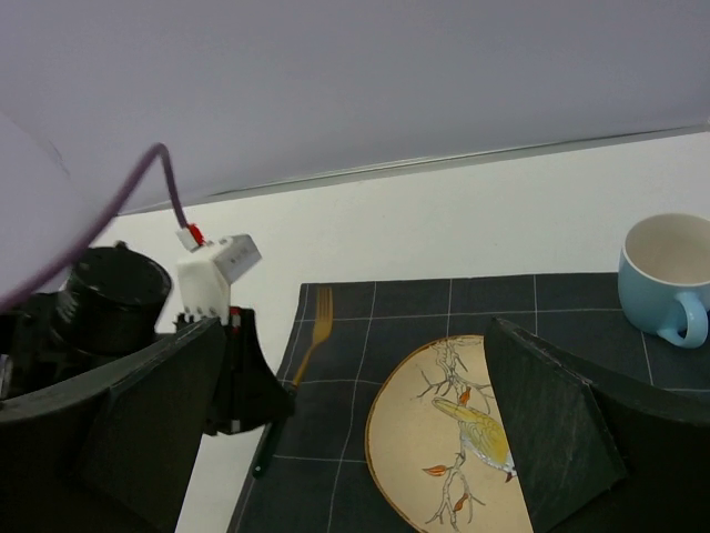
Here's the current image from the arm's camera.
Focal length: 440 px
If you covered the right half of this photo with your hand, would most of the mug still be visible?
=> no
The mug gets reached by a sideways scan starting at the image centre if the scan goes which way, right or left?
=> right
